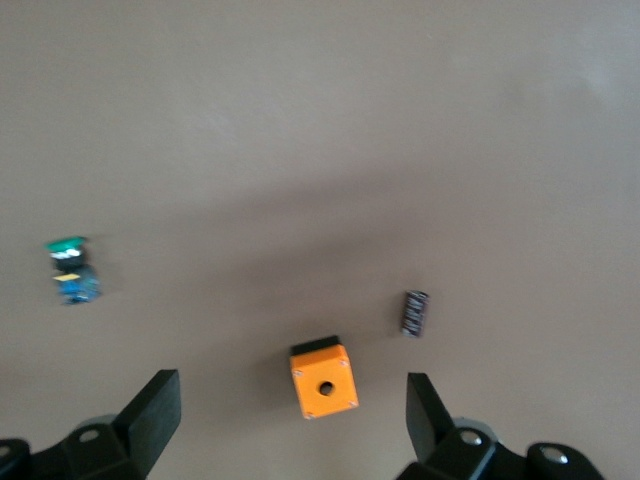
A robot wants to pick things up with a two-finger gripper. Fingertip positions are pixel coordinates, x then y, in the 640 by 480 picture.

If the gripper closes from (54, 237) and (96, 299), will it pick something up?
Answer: Yes

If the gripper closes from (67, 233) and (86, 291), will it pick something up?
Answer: No

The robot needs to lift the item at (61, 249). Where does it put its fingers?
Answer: [[50, 272], [103, 263]]

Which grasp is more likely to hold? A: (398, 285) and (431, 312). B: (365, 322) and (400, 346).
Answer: A

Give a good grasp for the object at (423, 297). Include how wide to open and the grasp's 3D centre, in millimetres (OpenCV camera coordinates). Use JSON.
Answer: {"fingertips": [[388, 309], [432, 313]], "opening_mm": 69, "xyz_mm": [127, 101, 559]}

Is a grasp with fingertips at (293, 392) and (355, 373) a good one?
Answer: Yes

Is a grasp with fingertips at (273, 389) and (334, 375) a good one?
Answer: No

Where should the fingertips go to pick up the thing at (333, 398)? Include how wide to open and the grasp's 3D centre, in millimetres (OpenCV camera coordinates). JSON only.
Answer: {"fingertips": [[291, 384], [354, 366]], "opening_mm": 90, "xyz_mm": [1, 185, 535]}

